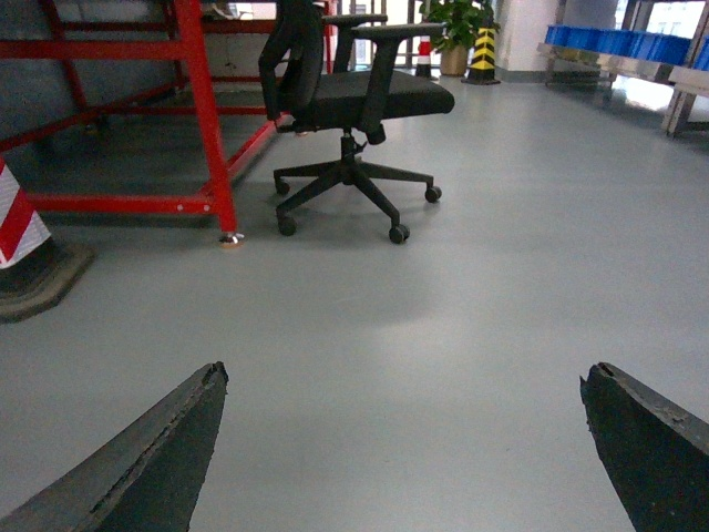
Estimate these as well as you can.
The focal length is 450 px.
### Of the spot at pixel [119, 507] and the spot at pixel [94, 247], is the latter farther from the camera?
yes

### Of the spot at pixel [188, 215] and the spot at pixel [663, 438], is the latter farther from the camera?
no

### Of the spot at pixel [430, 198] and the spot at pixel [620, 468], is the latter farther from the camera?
no

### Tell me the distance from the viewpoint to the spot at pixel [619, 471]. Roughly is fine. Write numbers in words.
three inches

